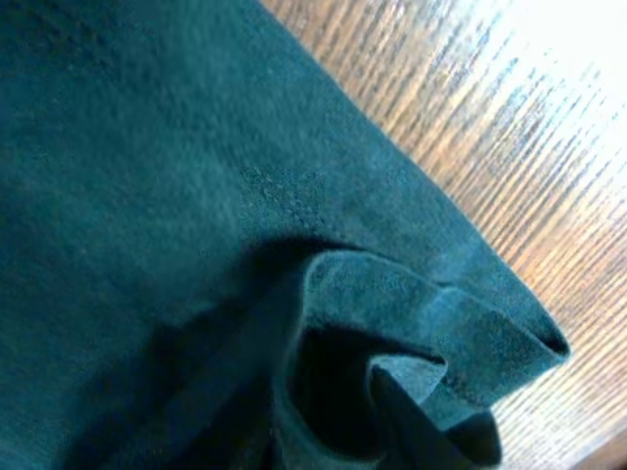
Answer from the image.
Question: For point <235, 266> and point <37, 46>, how much farther from the camera is the first?
A. 45 mm
B. 26 mm
Answer: B.

Question: In this photo, does point <323, 145> lie less than 50 mm from the point the shot was taken from?
A. Yes
B. No
Answer: B.

Question: What distance separates point <295, 80> from the camera?
A. 73 mm
B. 132 mm
Answer: A.

Question: camera distance: point <207, 342> less than point <307, 29>?
A. No
B. Yes
Answer: A.

